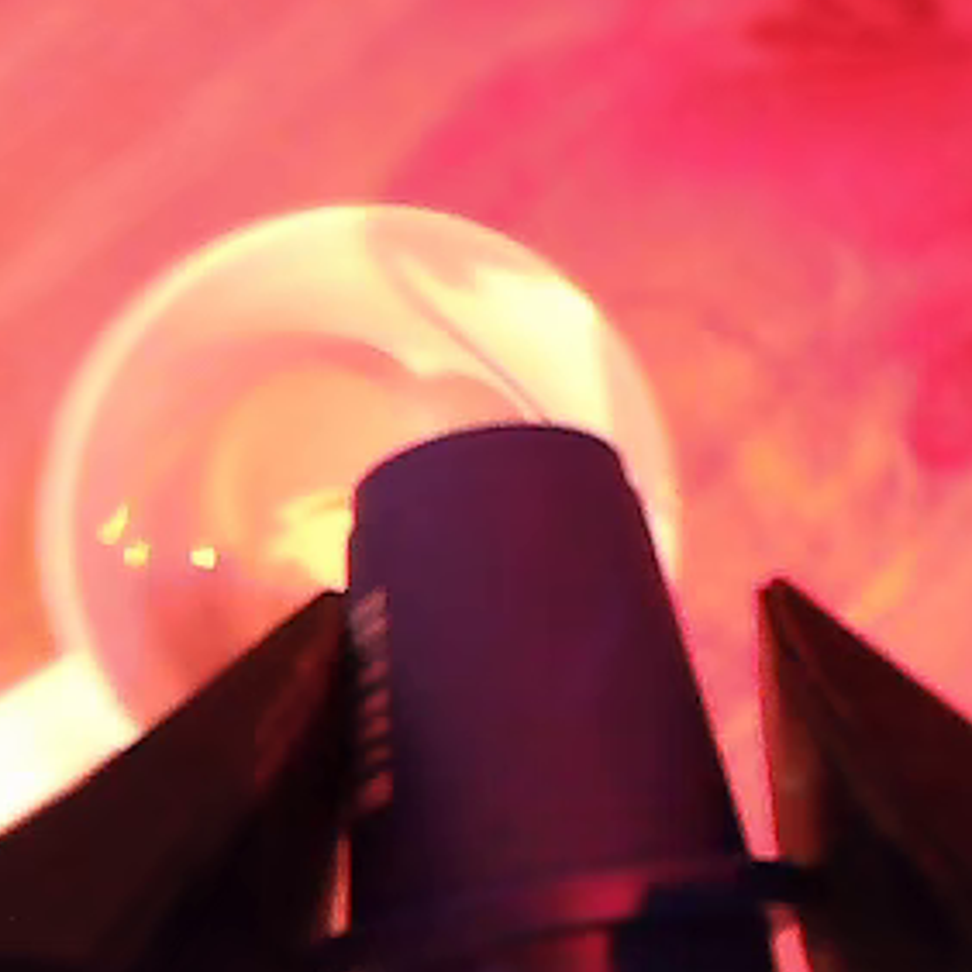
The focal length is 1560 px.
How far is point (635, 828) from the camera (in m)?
0.10
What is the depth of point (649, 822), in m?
0.10
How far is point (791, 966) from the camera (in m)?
0.27
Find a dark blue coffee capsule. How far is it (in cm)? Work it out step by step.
Pixel: (539, 777)
Opposite edges: (352, 771), (706, 718)
Apparent size = √((706 − 352)² + (771 − 718)²) = 358 px
Real size ≈ 2.5 cm
Distance from the camera = focal length × real size / apparent size = 1560 × 2.5 / 358 = 10.9 cm
